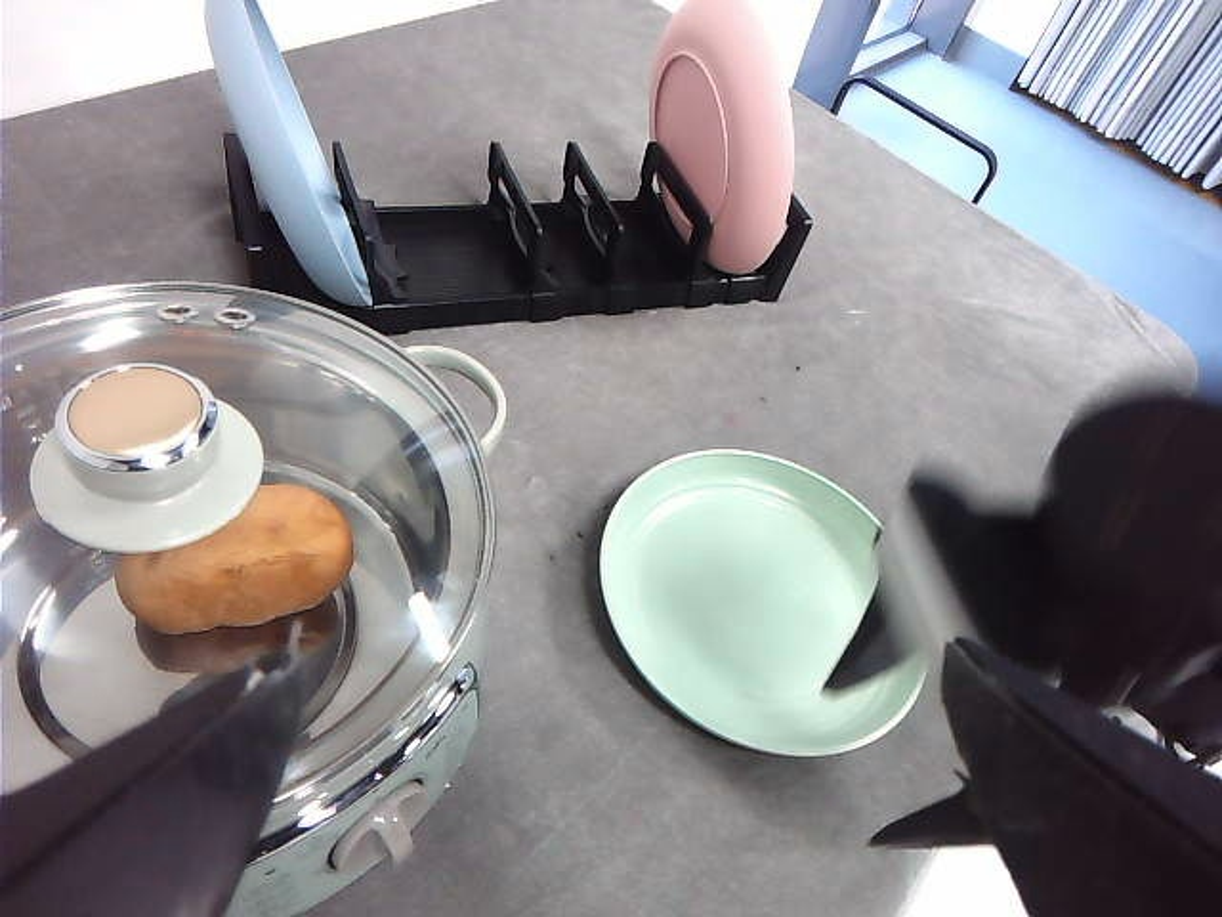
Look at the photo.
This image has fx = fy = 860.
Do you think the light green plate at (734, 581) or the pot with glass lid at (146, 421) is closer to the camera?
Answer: The pot with glass lid
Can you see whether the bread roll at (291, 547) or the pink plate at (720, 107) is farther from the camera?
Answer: The pink plate
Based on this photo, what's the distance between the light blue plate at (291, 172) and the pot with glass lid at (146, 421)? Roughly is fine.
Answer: 24cm
